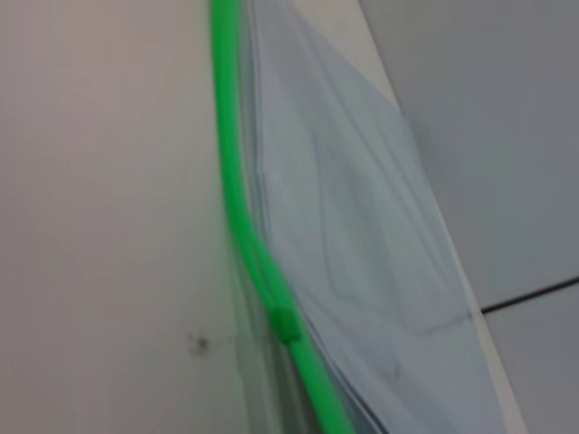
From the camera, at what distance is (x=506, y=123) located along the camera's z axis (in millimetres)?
441

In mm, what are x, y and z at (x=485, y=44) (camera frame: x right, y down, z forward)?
(159, -146, 463)

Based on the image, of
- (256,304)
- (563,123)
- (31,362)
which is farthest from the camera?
(563,123)

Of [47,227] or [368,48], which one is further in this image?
[368,48]

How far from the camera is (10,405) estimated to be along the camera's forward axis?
0.12 m

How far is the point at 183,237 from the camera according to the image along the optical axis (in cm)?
18.3

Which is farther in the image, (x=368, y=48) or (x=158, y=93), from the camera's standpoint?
(x=368, y=48)

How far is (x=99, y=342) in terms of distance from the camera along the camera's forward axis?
14.2 centimetres

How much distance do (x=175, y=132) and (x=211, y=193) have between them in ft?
0.09

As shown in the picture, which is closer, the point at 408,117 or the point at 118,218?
the point at 118,218

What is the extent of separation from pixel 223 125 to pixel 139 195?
0.225 feet

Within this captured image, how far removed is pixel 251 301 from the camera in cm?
19.7

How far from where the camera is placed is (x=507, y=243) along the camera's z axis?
1.384 feet

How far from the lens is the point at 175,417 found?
15.1cm

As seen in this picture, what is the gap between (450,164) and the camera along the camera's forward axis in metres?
0.46

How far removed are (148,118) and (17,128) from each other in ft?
0.17

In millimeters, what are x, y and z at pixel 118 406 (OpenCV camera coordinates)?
(-45, 47, 139)

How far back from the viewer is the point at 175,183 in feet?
0.63

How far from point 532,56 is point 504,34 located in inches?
1.29

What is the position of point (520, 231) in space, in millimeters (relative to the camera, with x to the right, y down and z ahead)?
(170, 10, 418)

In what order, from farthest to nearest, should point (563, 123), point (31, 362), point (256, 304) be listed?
point (563, 123) > point (256, 304) > point (31, 362)

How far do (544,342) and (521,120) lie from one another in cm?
17.0

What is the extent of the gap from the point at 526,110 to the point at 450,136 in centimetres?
6.3
